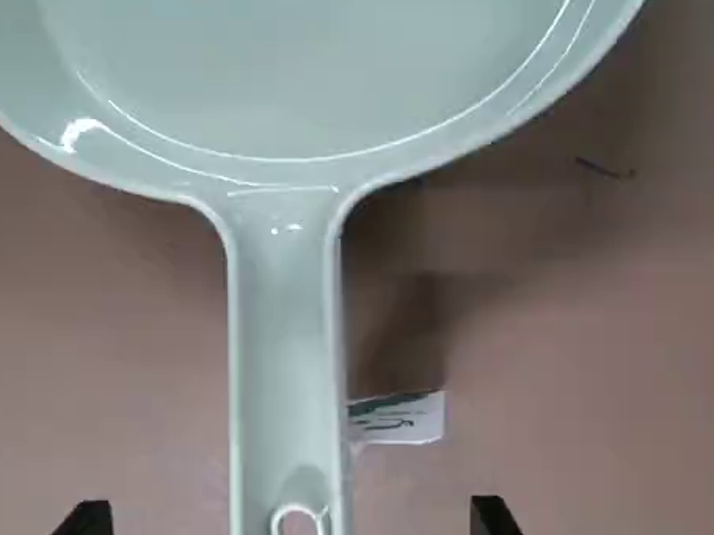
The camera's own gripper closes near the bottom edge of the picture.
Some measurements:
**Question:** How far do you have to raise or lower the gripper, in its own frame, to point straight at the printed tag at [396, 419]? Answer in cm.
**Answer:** up 0.1

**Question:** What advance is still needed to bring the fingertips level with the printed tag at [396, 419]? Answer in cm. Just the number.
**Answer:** 7.2

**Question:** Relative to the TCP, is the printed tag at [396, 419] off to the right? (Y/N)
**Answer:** Y.

